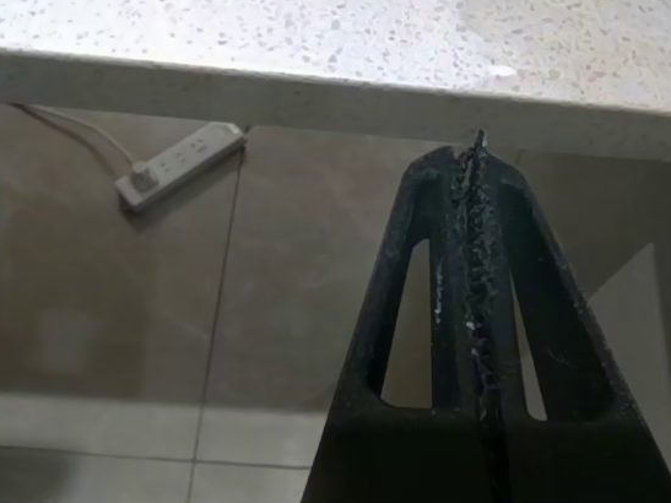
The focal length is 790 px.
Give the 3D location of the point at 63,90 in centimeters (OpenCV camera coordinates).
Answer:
(-11.4, -6.8, 33.7)

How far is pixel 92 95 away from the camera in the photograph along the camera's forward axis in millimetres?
338

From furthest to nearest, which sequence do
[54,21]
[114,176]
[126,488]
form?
[114,176] → [126,488] → [54,21]

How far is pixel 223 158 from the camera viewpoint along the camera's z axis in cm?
131.5

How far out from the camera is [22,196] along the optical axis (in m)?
1.267

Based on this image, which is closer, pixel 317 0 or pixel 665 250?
pixel 317 0

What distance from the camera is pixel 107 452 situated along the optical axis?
109.9 cm

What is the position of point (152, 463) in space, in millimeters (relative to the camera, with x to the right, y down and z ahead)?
(-243, 285, 1095)

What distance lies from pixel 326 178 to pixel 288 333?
0.276 m

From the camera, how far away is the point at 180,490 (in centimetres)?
108.1

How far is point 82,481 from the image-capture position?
108.2 cm

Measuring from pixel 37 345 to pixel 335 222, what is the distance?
475mm

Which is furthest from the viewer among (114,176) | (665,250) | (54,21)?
(114,176)

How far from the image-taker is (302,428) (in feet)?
3.683

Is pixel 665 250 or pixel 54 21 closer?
pixel 54 21

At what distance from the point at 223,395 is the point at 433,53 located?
88.0cm

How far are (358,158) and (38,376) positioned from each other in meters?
0.592

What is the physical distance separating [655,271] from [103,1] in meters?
0.321

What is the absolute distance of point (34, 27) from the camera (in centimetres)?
33.0

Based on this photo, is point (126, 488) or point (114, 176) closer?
point (126, 488)

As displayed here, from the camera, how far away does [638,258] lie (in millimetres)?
463

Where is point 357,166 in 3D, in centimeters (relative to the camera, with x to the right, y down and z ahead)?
(4.0, -14.3, 132.4)

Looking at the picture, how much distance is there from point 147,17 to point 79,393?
896mm
